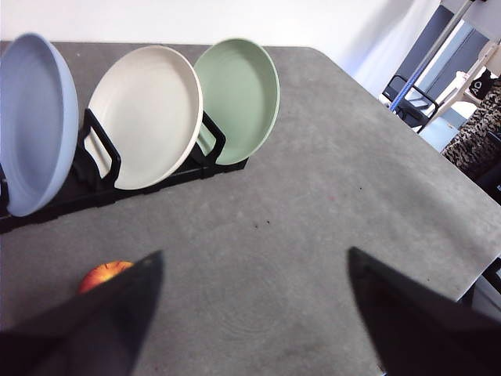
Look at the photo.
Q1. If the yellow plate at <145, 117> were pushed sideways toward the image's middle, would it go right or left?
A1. Right.

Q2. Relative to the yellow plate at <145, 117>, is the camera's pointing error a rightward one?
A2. Yes.

